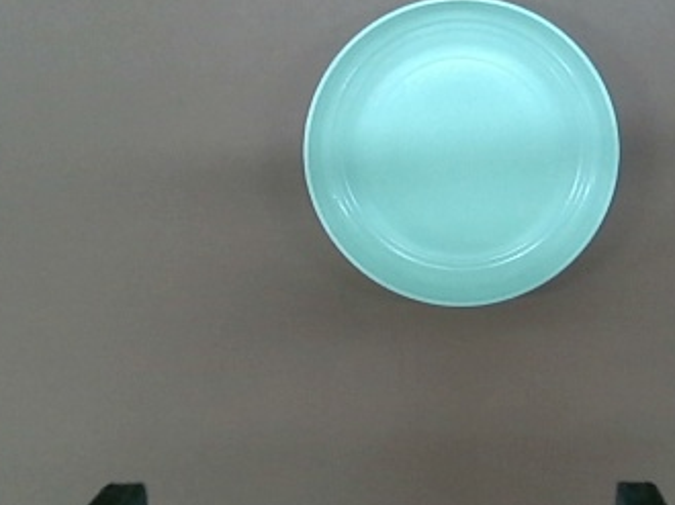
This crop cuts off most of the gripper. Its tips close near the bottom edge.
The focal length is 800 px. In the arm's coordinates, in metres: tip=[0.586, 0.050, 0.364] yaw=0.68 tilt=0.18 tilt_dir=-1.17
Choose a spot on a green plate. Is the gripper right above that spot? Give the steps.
Green plate: at (463, 154)
Where the gripper would land: (445, 151)
Error right in the image ≈ 0.012 m
Error up in the image ≈ -0.002 m
Image right, in the arm's axes = (cos(yaw), sin(yaw)) = (cos(0.68), sin(0.68)) = (0.778, 0.629)
Image up, in the arm's axes = (-sin(yaw), cos(yaw)) = (-0.629, 0.778)
Move = error right × image right + error up × image up = 0.012 × (0.778, 0.629) + (-0.002) × (-0.629, 0.778) = (0.011, 0.006) m
Target = tip + move = (0.586, 0.050) + (0.011, 0.006) = (0.597, 0.056) m
Length of the move = √(0.011² + 0.006²) = 0.013 m
Lined up (within 0.02 m)? 0.013 < 0.02, so yes
